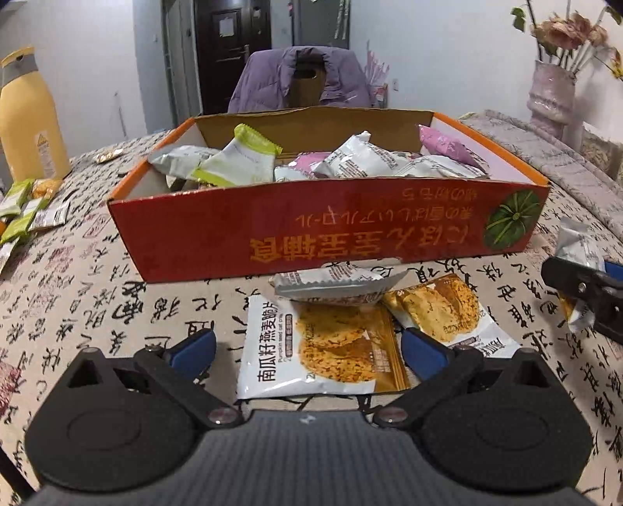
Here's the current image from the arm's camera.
> Seen from the camera, which is farther off, the point at 516,219 or the point at 541,221?
The point at 541,221 is the farther one.
> Nearer to camera: the point at 143,46, or the point at 549,245?
The point at 549,245 is closer.
> Tell me which of the point at 176,485 and the point at 261,222 sits nearer to the lens.
The point at 176,485 is nearer the lens.
> Under 0.066 m from the camera, the point at 319,455? Yes or no?
yes
> Say how far the point at 176,485 is from the point at 261,222. Roughly is fine.
I get 0.14 m.
